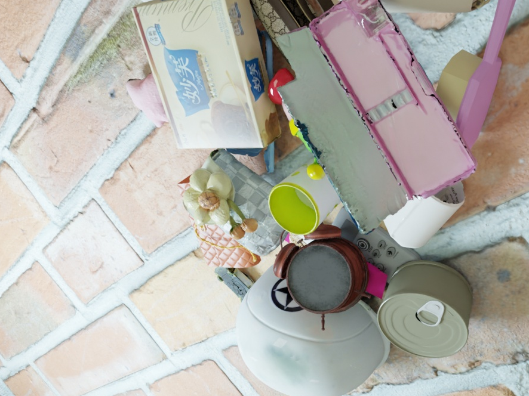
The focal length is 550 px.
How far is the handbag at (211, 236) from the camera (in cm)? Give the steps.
Opposite edges: (179, 181), (253, 266)
Real span ≈ 20.0 cm
Span in the image = √((253 − 179)² + (266 − 181)²) = 113 px
Distance = focal length × real span / span in the image = 550 × 20.0 / 113 = 97.3 cm
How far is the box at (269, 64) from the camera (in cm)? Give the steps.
Opposite edges: (266, 33), (266, 172)
Real span ≈ 20.7 cm
Span in the image = 172 − 33 = 139 px
Distance = focal length × real span / span in the image = 550 × 20.7 / 139 = 81.9 cm
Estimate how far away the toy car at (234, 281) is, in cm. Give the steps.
Opposite edges: (215, 268), (245, 295)
Real span ≈ 7.7 cm
Span in the image = √((245 − 215)² + (295 − 268)²) = 40 px
Distance = focal length × real span / span in the image = 550 × 7.7 / 40 = 105.9 cm
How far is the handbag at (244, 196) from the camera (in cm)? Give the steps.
Opposite edges: (217, 149), (268, 254)
Real span ≈ 18.0 cm
Span in the image = √((268 − 217)² + (254 − 149)²) = 117 px
Distance = focal length × real span / span in the image = 550 × 18.0 / 117 = 84.6 cm
